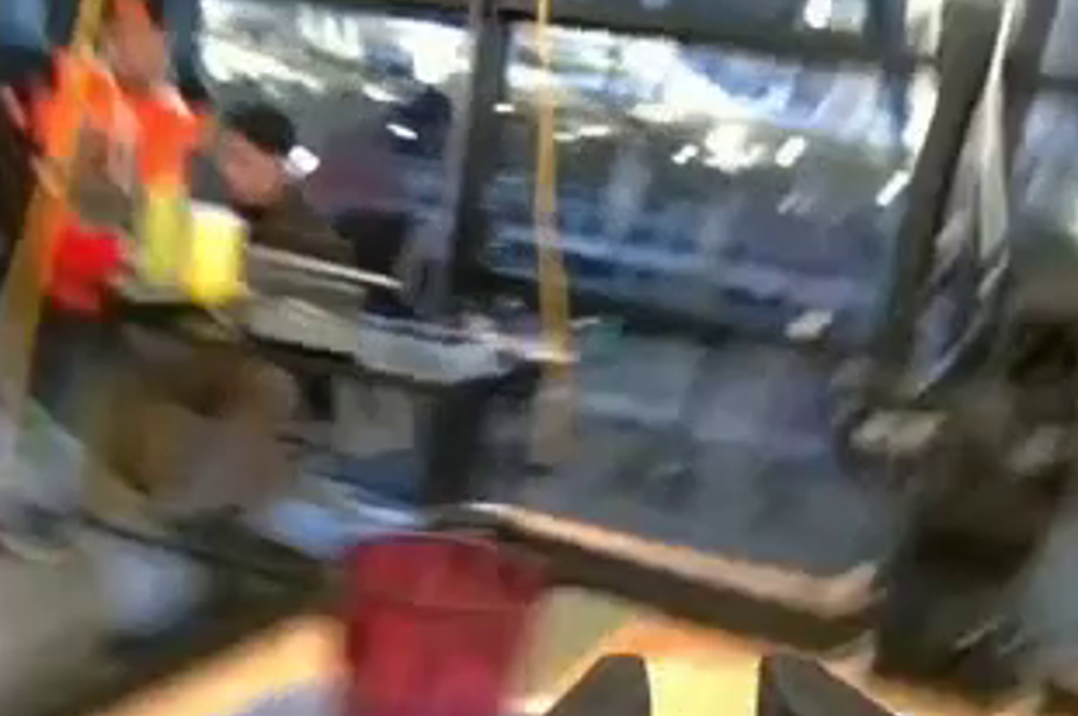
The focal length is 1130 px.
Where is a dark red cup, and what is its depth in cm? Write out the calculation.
Pixel: (415, 568)
Endpoints: (346, 691), (509, 695)
Span in pixels = sqrt((509 - 346)^2 + (695 - 691)^2) = 163 px
Physical span: about 6.4 cm
Depth = focal length * physical span / span in pixels = 1130 * 6.4 / 163 = 44.4 cm
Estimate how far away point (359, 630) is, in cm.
43.7
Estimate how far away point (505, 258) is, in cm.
355.2
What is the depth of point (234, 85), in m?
3.56
